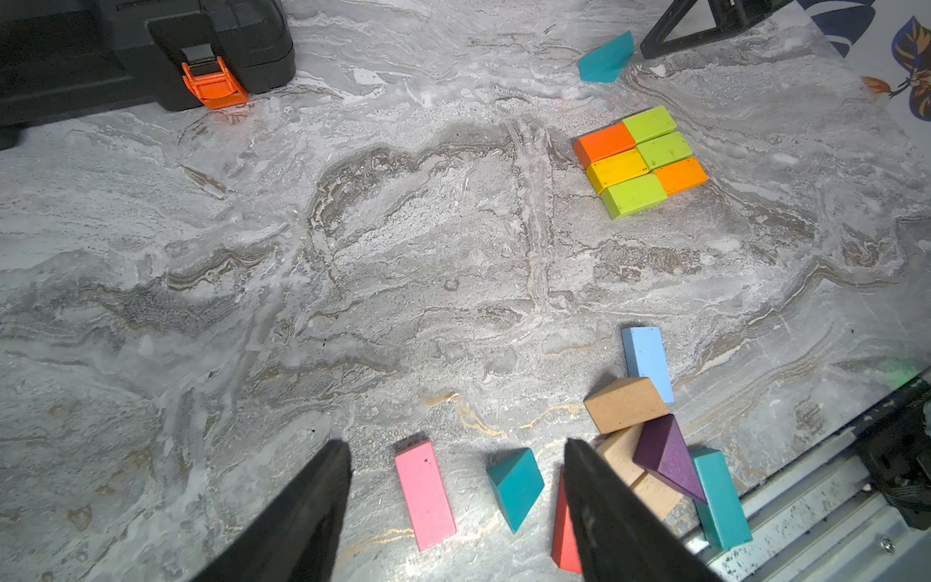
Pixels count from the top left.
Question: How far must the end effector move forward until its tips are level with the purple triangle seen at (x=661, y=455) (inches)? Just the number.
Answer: 3.7

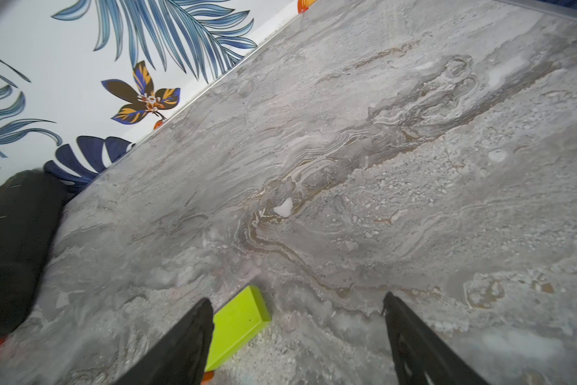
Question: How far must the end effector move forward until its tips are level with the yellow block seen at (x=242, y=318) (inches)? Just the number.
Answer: 1.9

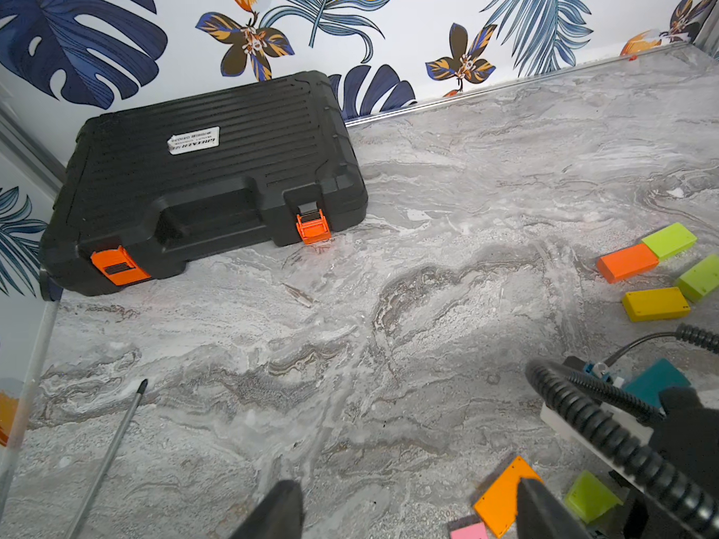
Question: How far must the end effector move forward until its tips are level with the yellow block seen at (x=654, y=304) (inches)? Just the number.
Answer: 10.8

